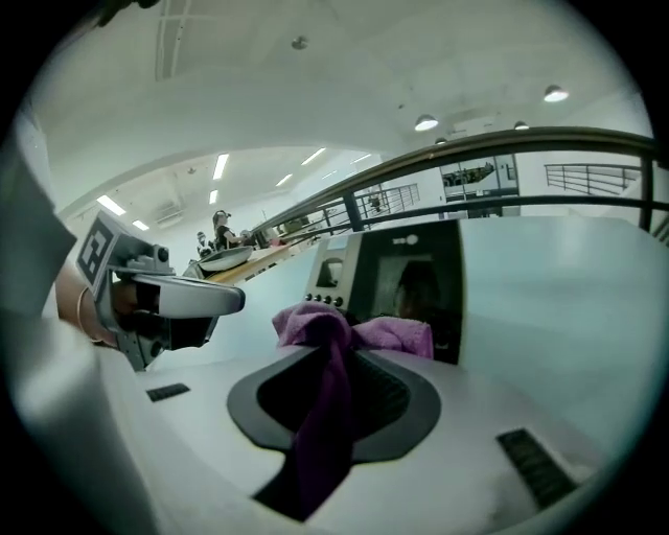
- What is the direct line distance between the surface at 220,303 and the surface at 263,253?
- approx. 117.7 centimetres
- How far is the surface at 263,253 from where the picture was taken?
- approx. 119.1 centimetres
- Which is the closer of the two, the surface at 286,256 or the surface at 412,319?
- the surface at 412,319
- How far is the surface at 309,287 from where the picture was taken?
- approx. 18.4 centimetres
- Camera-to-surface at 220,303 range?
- approx. 11.9 centimetres
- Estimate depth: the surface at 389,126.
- approx. 330.1 centimetres
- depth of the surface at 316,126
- approx. 237.4 centimetres
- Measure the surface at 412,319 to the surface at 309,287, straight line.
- approx. 11.7 centimetres
